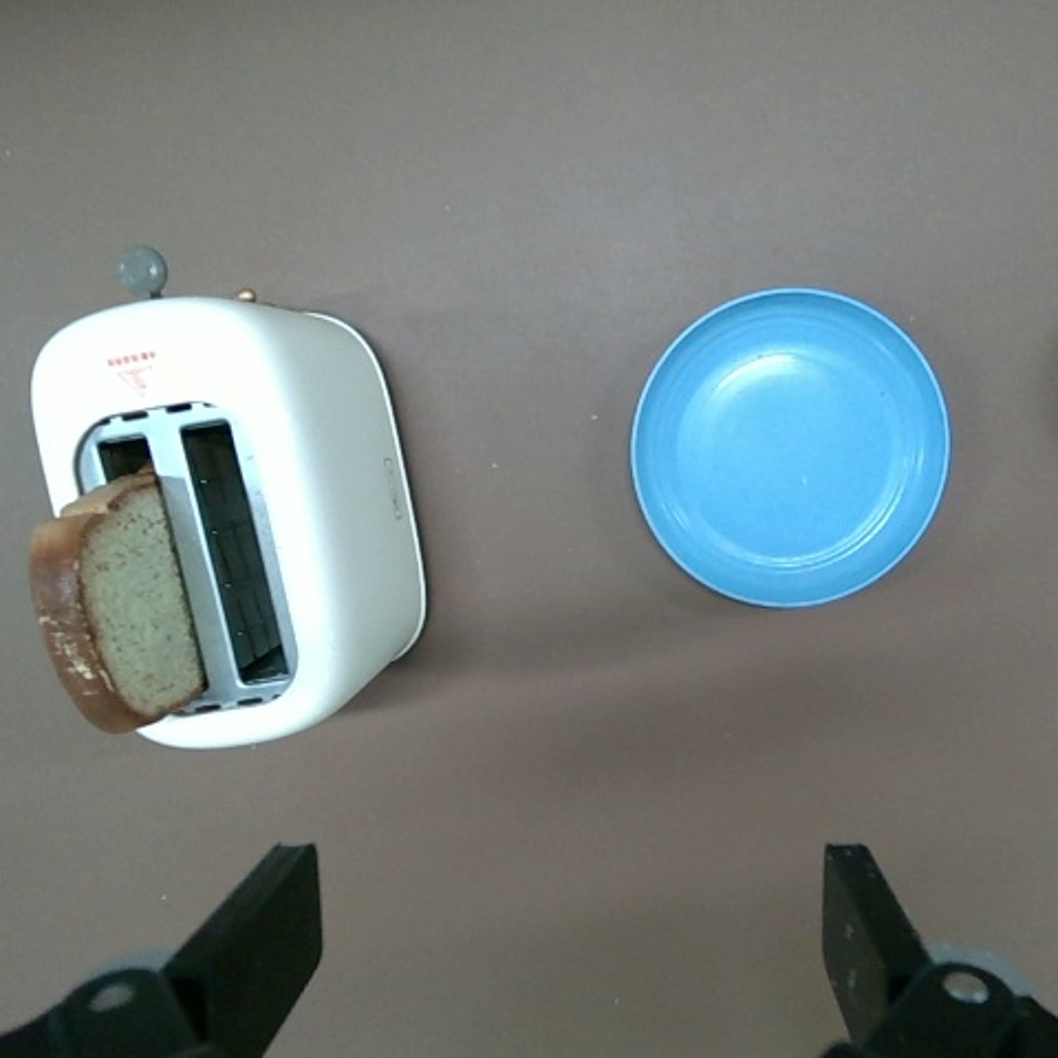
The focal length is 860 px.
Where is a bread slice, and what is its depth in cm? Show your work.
Pixel: (104, 571)
Edges: (86, 494), (139, 726)
Size in the image = √((139 − 86)² + (726 − 494)²) = 238 px
True size ≈ 10.4 cm
Depth = focal length × true size / size in the image = 860 × 10.4 / 238 = 37.6 cm
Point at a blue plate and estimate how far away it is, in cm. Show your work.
Pixel: (790, 430)
Edges: (790, 289), (790, 605)
Size in the image = 605 − 289 = 316 px
True size ≈ 19.9 cm
Depth = focal length × true size / size in the image = 860 × 19.9 / 316 = 54.2 cm
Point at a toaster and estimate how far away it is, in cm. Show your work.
Pixel: (256, 406)
Edges: (185, 298), (285, 734)
Size in the image = √((285 − 185)² + (734 − 298)²) = 447 px
True size ≈ 21.5 cm
Depth = focal length × true size / size in the image = 860 × 21.5 / 447 = 41.4 cm
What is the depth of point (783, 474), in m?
0.555
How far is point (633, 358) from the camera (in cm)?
55.1
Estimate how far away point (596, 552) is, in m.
0.572
